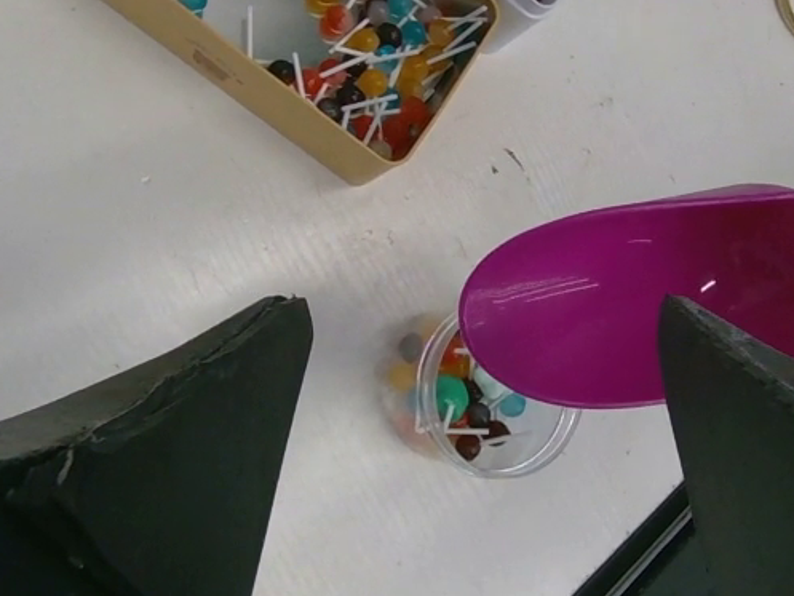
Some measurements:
Where is the magenta scoop near (761, 251) left-right relative to the gripper fingers, and how far?
A: 0.077 metres to the left
B: 0.077 metres to the right
=> B
